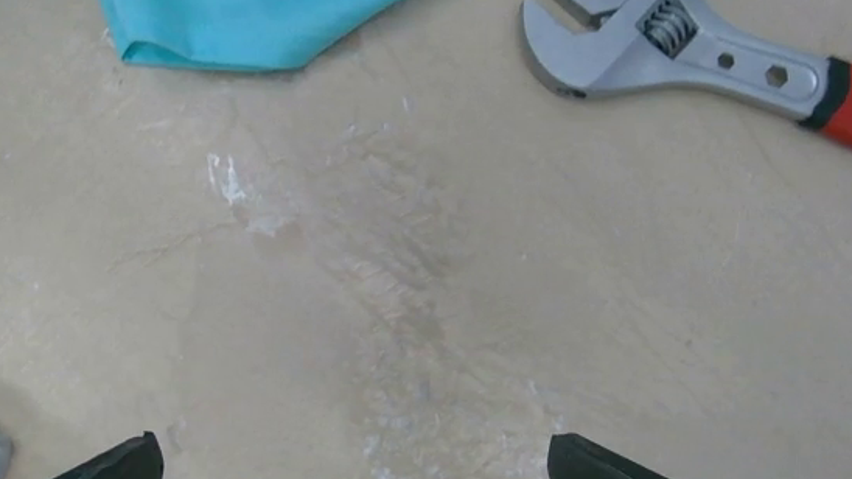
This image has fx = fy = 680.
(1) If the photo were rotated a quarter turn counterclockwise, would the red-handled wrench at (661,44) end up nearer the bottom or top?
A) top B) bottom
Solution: A
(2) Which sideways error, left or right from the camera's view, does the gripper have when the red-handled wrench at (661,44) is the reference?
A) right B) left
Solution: B
